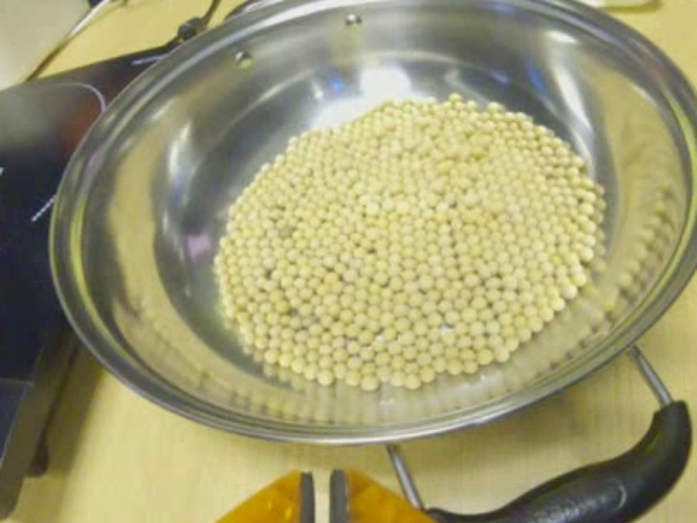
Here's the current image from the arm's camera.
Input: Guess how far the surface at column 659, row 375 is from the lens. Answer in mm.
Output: Roughly 198mm.
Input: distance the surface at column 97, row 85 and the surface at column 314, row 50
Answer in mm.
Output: Roughly 170mm.
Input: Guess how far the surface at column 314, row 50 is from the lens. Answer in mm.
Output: Roughly 298mm.
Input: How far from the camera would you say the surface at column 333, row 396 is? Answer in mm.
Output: Roughly 204mm.
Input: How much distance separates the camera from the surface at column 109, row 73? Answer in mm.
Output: Roughly 359mm.
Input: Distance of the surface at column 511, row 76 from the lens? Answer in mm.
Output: Roughly 272mm.
